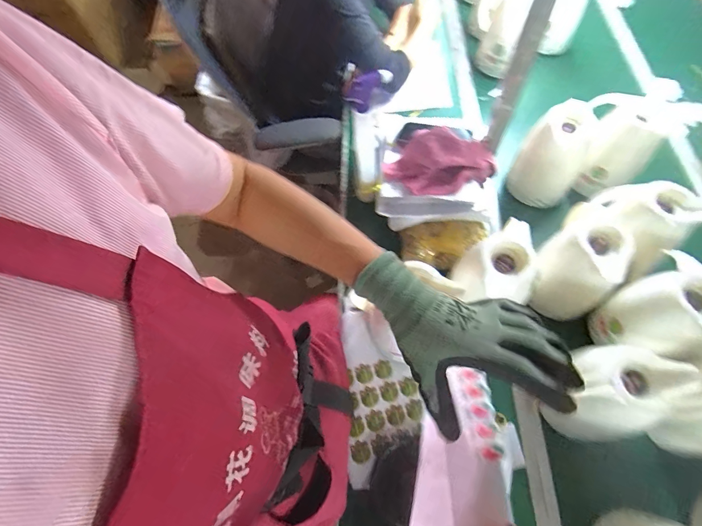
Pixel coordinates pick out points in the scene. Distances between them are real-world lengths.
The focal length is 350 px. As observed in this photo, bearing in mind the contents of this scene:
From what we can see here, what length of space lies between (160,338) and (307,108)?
1136 mm

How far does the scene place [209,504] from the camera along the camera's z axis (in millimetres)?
245

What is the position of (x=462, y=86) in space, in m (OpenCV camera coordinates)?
(0.346, -0.536, 1.082)

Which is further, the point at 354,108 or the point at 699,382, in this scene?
the point at 354,108

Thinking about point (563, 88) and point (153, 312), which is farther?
point (563, 88)

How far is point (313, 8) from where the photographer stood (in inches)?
37.14

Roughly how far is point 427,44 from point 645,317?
94.8 cm

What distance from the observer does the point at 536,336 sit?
299mm

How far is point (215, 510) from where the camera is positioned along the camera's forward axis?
0.251 metres

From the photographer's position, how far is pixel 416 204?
707mm

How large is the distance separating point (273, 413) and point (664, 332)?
23.81 inches

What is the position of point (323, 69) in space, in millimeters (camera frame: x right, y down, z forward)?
(-75, -565, 1068)

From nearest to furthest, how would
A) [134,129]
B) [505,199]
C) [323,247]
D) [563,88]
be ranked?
[134,129] → [323,247] → [505,199] → [563,88]

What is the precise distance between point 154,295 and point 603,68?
54.74 inches

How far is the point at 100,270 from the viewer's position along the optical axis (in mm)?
200

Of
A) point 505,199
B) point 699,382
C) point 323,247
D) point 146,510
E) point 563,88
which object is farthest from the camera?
point 563,88

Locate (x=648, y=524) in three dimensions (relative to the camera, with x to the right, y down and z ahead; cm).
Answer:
(43.4, 38.1, 46.9)

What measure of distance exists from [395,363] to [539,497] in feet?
1.087

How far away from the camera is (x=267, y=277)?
797 mm

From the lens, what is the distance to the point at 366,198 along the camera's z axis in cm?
80.2

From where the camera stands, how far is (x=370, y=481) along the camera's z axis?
1.932 feet

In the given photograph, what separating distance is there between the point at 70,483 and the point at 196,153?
0.252m
